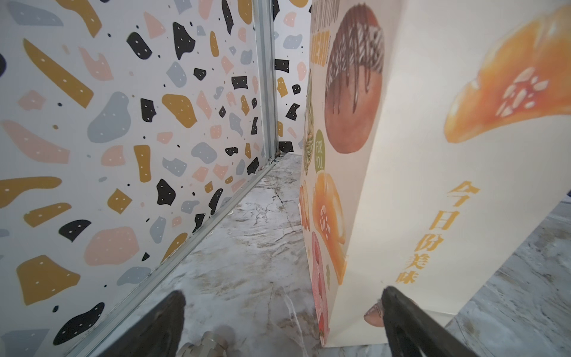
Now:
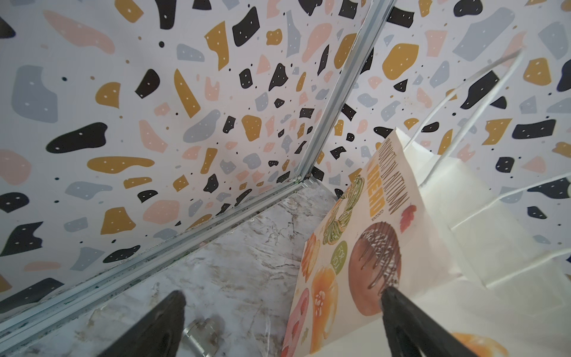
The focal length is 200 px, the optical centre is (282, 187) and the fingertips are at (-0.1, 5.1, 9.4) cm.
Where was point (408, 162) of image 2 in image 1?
out of view
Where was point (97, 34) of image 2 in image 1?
out of view
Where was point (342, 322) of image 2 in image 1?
[348, 194]
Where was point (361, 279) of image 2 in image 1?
[343, 120]
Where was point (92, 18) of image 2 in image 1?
out of view
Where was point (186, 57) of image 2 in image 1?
[31, 21]
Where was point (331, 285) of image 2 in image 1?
[325, 185]
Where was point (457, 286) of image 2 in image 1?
out of view
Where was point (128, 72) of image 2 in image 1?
out of view
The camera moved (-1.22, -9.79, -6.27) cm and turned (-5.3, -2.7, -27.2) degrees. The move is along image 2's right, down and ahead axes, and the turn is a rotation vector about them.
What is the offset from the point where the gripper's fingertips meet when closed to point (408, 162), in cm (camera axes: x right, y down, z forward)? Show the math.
Same point in image 1: out of view, so can't triangulate
Depth by eye ≈ 18.2 cm
Right of the camera = (x − centre x) × depth / focal length = (408 − 282) × 18.2 / 200 = 11.5 cm
Down from the camera = (y − centre y) × depth / focal length = (162 − 187) × 18.2 / 200 = -2.3 cm
Offset = (right, down, depth) − fingertips = (11.5, -2.3, 18.2) − (-0.1, 5.1, 9.4) = (11.6, -7.4, 8.8) cm
Between the fingers? no
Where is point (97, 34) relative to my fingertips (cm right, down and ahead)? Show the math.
Same point in image 1: out of view, so can't triangulate
Depth by eye ≈ 17.2 cm
Right of the camera ≈ -15.9 cm
Down from the camera ≈ -12.5 cm
Offset = (right, down, depth) − fingertips = (-15.9, -12.5, 17.2) − (-0.1, 5.1, 9.4) = (-15.8, -17.6, 7.8) cm
Between the fingers? no
